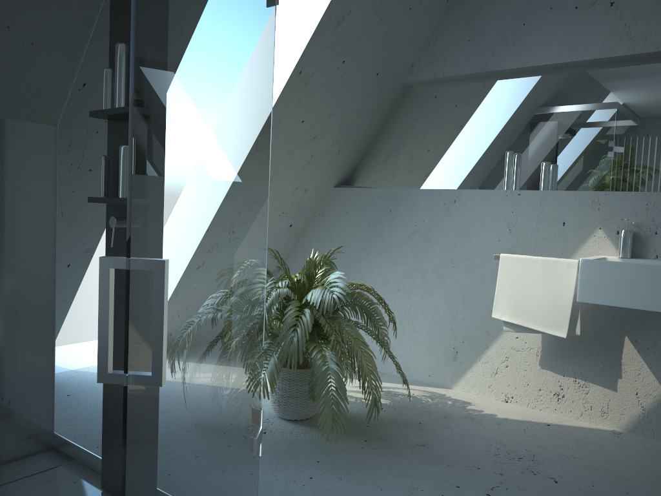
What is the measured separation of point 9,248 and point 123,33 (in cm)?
97

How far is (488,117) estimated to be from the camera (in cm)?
346

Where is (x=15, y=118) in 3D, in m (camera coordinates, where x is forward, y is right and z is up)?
(2.24, -1.23, 0.51)

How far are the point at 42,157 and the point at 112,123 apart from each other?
0.53m

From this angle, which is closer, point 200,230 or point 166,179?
point 166,179

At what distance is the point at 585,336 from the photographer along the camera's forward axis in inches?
120

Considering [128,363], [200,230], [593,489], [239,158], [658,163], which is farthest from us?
[658,163]

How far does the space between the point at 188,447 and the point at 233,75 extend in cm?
69

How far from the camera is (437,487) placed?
2.25m

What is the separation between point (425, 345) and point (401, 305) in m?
0.30

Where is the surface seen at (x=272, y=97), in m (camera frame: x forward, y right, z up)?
(1.61, -0.16, 0.42)

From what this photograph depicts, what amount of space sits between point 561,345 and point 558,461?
755 mm

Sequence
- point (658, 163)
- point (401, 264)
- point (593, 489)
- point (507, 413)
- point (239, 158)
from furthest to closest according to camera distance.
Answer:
point (401, 264) → point (507, 413) → point (658, 163) → point (593, 489) → point (239, 158)

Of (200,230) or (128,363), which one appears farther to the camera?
(200,230)

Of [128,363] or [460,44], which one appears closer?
[128,363]

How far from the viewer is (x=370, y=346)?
3.89m

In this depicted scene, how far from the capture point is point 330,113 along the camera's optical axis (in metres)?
3.46

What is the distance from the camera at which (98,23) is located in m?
2.17

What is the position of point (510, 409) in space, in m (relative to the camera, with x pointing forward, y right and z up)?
(3.21, 1.01, -0.90)

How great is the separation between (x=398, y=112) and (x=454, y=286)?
123 centimetres

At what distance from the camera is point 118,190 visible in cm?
201

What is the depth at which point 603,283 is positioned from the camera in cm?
261

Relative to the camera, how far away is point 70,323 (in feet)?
7.72
